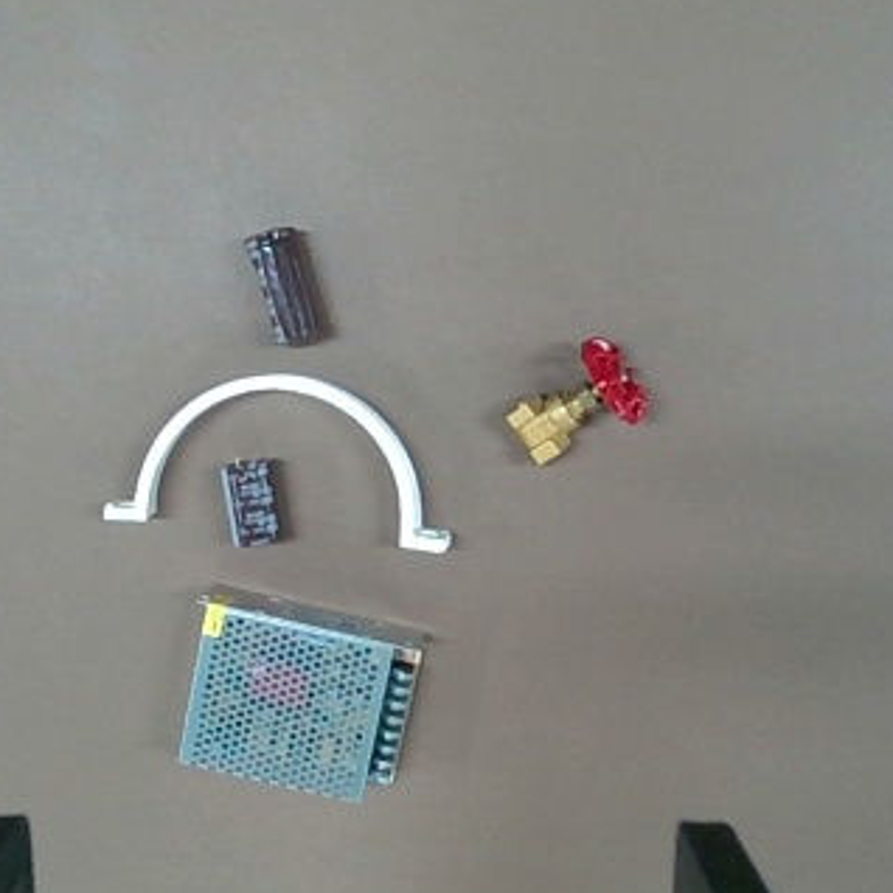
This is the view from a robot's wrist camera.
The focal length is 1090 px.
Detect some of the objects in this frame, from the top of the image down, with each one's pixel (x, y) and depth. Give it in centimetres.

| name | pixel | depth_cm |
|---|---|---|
| black cylindrical capacitor | [282, 262] | 59.8 |
| brass valve | [546, 425] | 60.4 |
| white curved handle | [414, 534] | 61.8 |
| metal power supply | [307, 697] | 62.6 |

